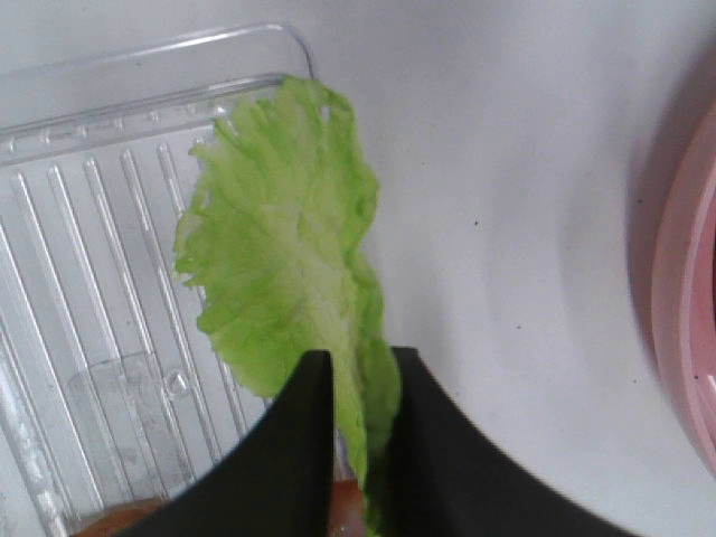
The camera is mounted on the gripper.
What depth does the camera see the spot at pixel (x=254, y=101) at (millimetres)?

165 mm

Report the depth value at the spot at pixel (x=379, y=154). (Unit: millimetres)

172 mm

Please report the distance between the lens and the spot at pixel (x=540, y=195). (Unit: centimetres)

17.8 cm

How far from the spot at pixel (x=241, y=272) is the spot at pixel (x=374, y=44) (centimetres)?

7.9 cm

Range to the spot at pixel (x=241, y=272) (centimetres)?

16.8 cm

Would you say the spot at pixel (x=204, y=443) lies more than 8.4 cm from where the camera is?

Yes

